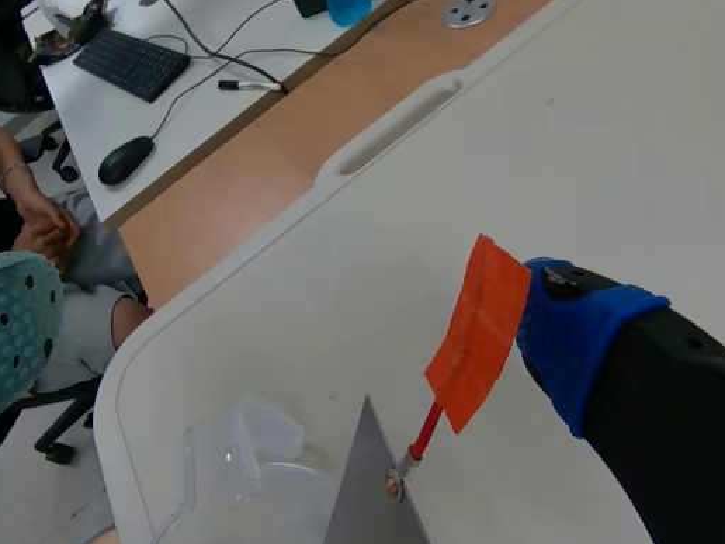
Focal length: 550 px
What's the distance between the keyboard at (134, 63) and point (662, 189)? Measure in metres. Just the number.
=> 1.03
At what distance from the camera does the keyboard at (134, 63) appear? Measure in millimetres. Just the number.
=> 1033
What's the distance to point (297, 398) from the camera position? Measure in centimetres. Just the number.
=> 29
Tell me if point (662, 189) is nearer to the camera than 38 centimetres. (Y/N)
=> Y
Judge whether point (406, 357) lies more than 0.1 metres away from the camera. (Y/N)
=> Y
